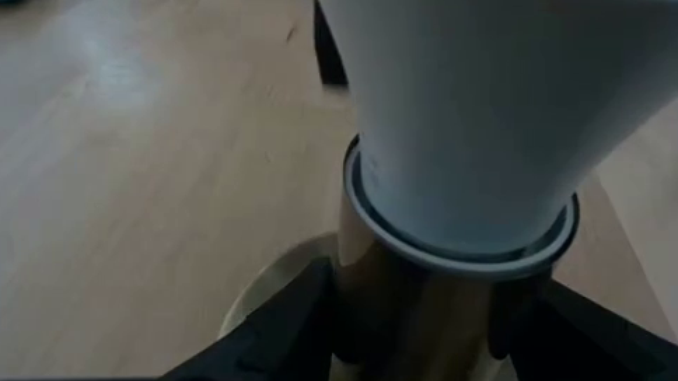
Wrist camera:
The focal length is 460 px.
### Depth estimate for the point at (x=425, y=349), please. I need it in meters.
0.076

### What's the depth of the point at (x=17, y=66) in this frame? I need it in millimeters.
216

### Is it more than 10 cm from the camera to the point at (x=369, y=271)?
nope

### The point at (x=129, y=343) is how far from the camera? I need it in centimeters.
12.5

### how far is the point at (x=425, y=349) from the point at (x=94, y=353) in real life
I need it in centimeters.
9.3

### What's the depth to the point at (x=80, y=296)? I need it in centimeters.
13.5

